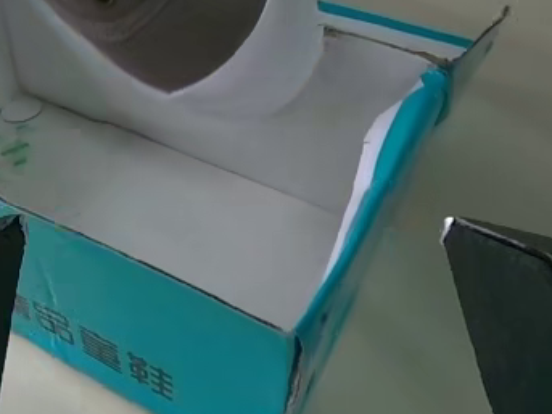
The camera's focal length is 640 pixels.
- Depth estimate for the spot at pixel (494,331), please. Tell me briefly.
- Roughly 92 mm.
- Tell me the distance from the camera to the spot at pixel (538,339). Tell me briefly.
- Its depth is about 82 mm.
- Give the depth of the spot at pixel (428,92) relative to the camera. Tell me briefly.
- The spot at pixel (428,92) sits about 206 mm away.
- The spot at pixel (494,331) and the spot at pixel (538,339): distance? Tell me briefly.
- Looks like 10 mm.
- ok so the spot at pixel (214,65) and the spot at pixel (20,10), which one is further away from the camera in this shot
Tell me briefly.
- I think the spot at pixel (20,10).
